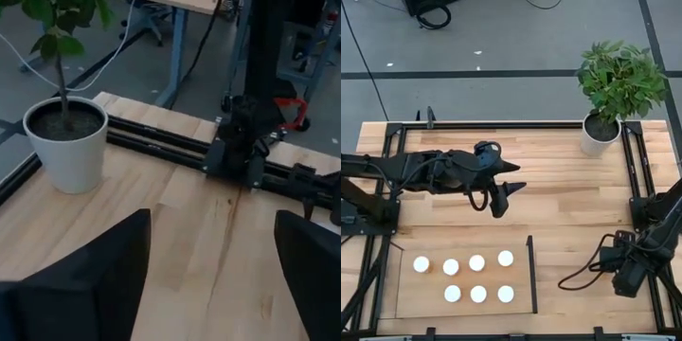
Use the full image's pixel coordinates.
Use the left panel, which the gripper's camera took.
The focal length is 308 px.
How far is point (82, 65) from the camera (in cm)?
268.9
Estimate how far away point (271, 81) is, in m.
0.512
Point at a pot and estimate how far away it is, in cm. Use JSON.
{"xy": [66, 142], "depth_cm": 46.4}
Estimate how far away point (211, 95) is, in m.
2.574
